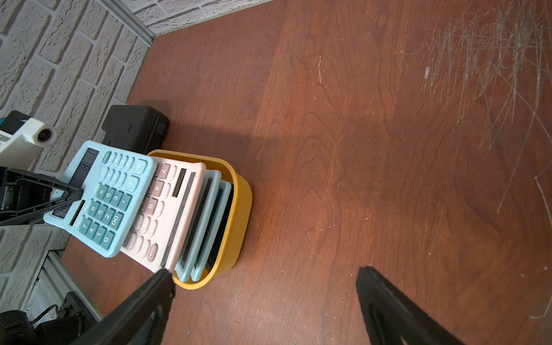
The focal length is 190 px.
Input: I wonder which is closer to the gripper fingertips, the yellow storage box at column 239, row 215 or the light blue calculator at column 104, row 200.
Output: The yellow storage box.
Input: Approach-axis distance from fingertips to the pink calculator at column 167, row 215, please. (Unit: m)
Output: About 0.117 m.
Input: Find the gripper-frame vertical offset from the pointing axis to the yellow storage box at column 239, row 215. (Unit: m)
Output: 0.079 m down.
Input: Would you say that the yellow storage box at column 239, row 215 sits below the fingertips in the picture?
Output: No.
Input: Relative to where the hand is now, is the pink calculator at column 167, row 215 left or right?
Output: Left.
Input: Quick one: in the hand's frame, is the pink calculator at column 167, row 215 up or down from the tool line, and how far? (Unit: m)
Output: 0.058 m down.
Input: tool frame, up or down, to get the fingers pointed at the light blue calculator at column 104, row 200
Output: Down.
